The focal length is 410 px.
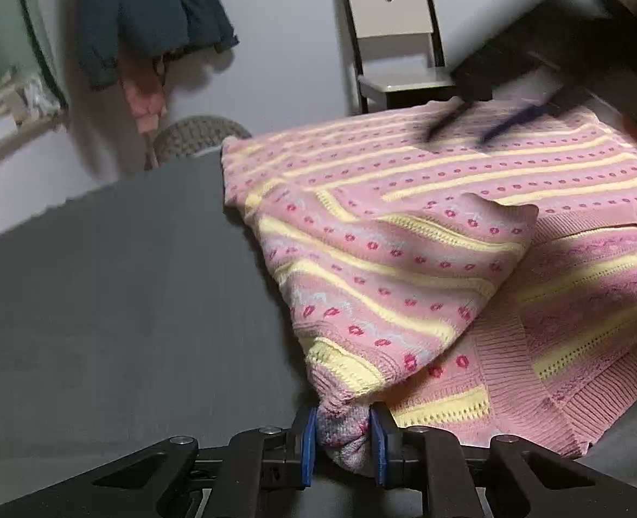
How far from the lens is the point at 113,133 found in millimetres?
1438

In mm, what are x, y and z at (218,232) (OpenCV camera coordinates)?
(-85, -24, 342)

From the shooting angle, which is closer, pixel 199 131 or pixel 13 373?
pixel 13 373

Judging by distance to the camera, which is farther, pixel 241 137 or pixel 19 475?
pixel 241 137

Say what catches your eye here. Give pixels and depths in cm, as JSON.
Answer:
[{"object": "woven stool", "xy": [203, 133], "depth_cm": 157.9}, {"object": "pink knitted sweater", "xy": [452, 220], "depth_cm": 23.3}, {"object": "pale chair", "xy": [390, 13], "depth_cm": 139.1}]

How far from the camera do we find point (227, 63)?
1.477 m

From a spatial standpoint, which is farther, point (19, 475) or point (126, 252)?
point (126, 252)

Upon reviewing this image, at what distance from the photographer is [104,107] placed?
135.9cm

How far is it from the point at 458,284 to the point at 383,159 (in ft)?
0.788

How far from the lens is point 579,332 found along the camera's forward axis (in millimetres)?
180

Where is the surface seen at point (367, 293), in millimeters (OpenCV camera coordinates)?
(25, 17, 207)

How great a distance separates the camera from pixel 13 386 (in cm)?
22.1

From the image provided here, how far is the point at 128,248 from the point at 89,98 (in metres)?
1.301

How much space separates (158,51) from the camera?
3.529ft

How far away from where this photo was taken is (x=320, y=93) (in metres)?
1.604

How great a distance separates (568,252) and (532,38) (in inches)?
6.15

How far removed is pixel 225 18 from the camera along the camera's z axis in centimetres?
130.7

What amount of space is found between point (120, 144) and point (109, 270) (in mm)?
1381
